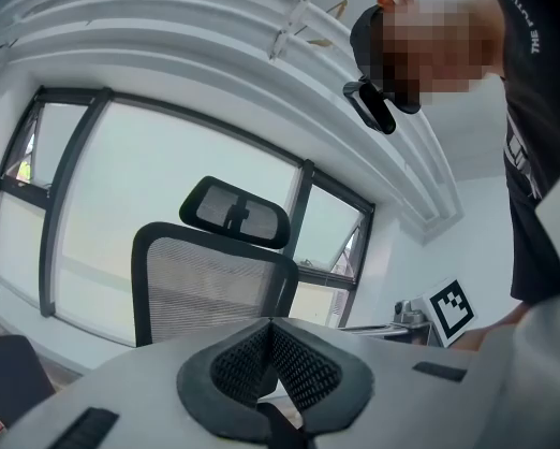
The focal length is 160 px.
The estimated depth of the point at (401, 313) from the camera is 18 centimeters.
From the viewpoint of this photo, the point at (336, 186) is 145 centimeters away.
The distance from the camera to the point at (402, 239) is 151 centimeters.
